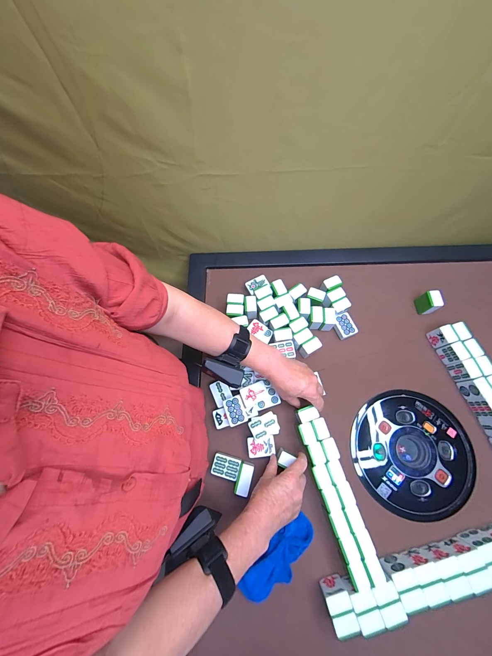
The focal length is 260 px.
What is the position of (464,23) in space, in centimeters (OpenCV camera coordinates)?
(25.1, -35.0, 29.6)

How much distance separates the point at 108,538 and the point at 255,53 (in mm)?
547

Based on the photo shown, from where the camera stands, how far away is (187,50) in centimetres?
30.7

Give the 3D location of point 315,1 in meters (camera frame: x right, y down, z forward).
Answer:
(0.074, -0.347, 0.274)

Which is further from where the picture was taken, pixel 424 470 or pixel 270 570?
pixel 424 470

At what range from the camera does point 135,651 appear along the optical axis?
0.255 metres

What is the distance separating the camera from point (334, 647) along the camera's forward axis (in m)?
0.429

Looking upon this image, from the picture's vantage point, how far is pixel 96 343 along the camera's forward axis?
0.750ft

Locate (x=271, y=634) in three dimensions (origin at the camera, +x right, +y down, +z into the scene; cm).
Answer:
(4.3, 52.8, 44.4)

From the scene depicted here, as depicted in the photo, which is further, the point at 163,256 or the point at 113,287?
the point at 163,256

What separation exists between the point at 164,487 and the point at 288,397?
27.1cm

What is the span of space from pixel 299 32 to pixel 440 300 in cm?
51.7

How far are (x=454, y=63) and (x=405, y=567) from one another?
0.733m

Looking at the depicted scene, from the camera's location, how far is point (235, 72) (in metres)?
0.337

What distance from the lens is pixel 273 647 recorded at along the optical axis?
0.438m

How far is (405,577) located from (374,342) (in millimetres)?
403

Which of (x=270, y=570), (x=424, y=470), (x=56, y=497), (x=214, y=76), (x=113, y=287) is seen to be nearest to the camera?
(x=56, y=497)

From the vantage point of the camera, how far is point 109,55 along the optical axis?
30.6 centimetres

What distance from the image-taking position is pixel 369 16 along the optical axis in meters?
0.290

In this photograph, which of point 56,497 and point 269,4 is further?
point 269,4

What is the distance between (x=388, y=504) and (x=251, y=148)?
2.238 feet

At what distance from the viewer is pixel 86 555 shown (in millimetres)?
202

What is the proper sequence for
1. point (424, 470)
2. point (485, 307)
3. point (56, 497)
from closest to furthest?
point (56, 497) < point (424, 470) < point (485, 307)
